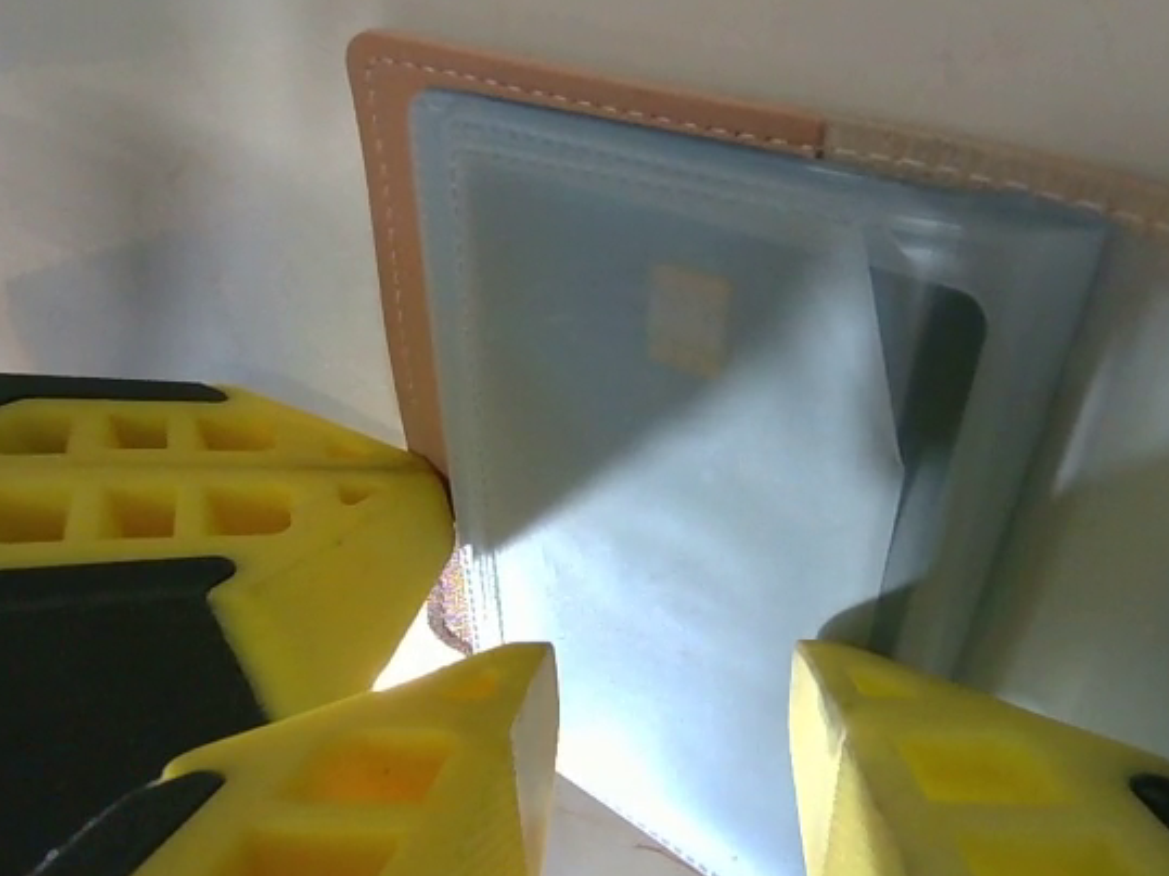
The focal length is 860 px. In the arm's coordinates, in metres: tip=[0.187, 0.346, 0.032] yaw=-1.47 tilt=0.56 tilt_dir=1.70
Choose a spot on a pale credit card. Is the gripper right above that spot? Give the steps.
Pale credit card: at (688, 319)
Spot straight below the gripper: (712, 639)
Error right in the picture ≈ -0.002 m
Error up in the picture ≈ 0.040 m
Picture right, in the arm's axes = (cos(yaw), sin(yaw)) = (cos(-1.47), sin(-1.47)) = (0.101, -0.995)
Picture up, in the arm's axes = (-sin(yaw), cos(yaw)) = (0.995, 0.101)
Move = error right * picture right + error up * picture up = -0.002 * (0.101, -0.995) + 0.040 * (0.995, 0.101) = (0.040, 0.006) m
Goal = tip + move = (0.187, 0.346) + (0.040, 0.006) = (0.227, 0.352) m
Distance to move = sqrt(0.040^2 + 0.006^2) = 0.040 m
Lined up (within 0.02 m)? 0.040 >= 0.02, so no
